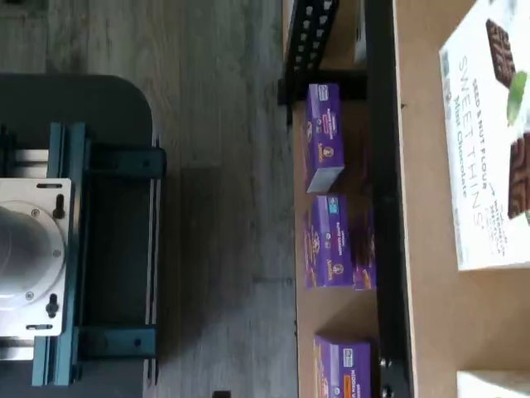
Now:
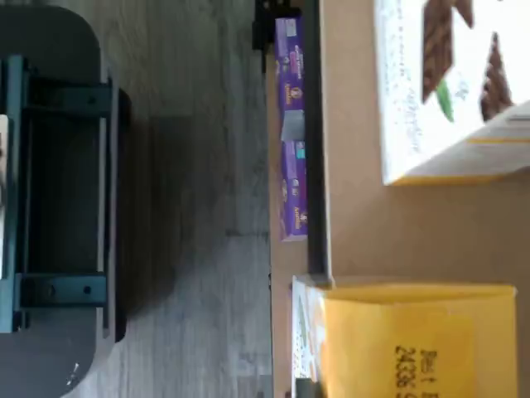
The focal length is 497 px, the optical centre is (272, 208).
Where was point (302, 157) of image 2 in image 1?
[334, 211]
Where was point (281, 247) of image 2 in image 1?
[309, 294]
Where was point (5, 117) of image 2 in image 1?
[68, 180]
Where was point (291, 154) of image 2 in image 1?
[324, 209]
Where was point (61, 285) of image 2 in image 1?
[114, 338]
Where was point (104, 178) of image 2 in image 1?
[152, 234]
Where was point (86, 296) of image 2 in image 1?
[136, 348]
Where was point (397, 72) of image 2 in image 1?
[477, 183]
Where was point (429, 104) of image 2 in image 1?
[517, 220]
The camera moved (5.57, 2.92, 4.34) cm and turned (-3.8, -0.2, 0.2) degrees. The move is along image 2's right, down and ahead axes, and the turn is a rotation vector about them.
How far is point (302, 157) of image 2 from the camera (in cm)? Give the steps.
Same point in image 1: (334, 211)
Lens distortion: small
With the camera's turn undone = (334, 211) rotated by (3.8, 0.2, -0.2) degrees = (336, 178)
Parallax in x = 336 - 302 = 34 px
Pixels from centre = 336 - 272 = 64 px
Depth = (focal length · move right - pixels from centre · move ahead) / parallax = (497 · 5.57 - 64 · 4.34) / 34 = (2768.29 - 277.76) / 34 = 2490.53 / 34 = 73.3 cm
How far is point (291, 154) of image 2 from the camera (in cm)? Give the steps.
Same point in image 1: (324, 209)
Lens distortion: small
With the camera's turn undone = (324, 209) rotated by (3.8, 0.2, -0.2) degrees = (326, 176)
Parallax in x = 326 - 291 = 35 px
Pixels from centre = 326 - 272 = 54 px
Depth = (focal length · move right - pixels from centre · move ahead) / parallax = (497 · 5.57 - 54 · 4.34) / 35 = (2768.29 - 234.36) / 35 = 2533.93 / 35 = 72.4 cm
